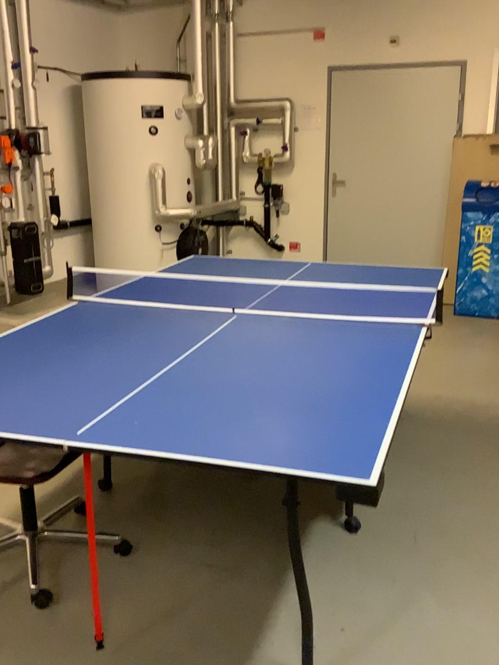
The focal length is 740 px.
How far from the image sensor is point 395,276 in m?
3.44

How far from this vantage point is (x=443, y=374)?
4.58 meters

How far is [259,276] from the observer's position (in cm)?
309

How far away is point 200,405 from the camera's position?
6.58 ft

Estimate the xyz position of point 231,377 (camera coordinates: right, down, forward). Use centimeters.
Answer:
(-5, 14, 223)

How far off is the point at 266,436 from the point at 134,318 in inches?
49.5

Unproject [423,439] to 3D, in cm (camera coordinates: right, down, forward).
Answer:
(85, 53, 360)

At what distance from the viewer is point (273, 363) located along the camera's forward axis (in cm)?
236

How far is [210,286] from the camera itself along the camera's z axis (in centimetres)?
311

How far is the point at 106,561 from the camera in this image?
2588 millimetres

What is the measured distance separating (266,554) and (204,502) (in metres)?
0.47

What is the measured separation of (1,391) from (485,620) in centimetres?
163

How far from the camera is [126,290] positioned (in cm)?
320

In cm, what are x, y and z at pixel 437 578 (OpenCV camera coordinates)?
(64, 84, 249)

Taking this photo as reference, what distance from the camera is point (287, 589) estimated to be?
246 cm

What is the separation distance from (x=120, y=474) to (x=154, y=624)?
3.53ft

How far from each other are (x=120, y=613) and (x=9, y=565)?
22.0 inches
